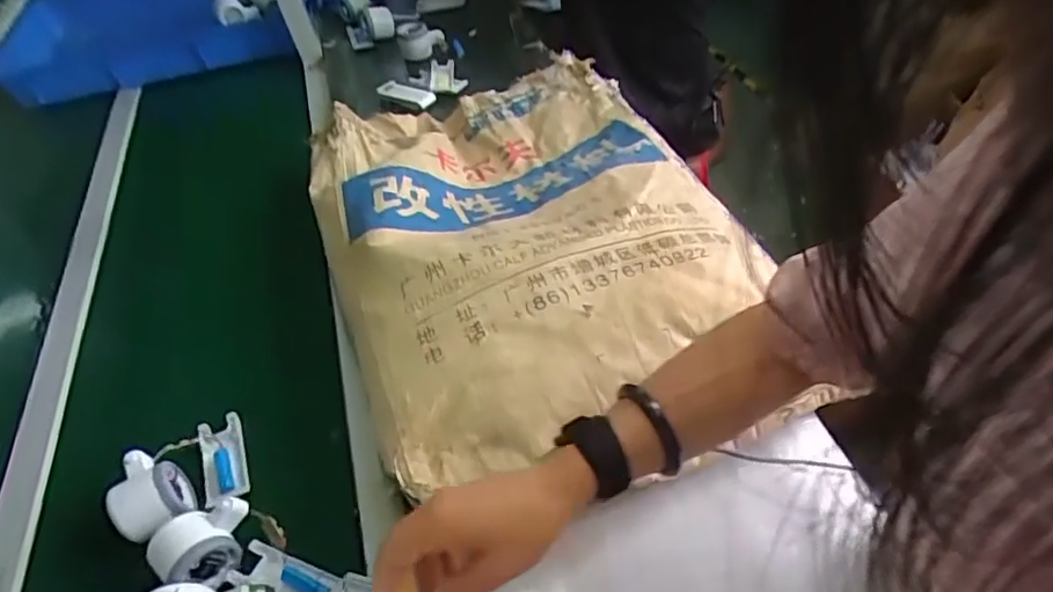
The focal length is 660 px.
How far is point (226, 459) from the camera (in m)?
0.662
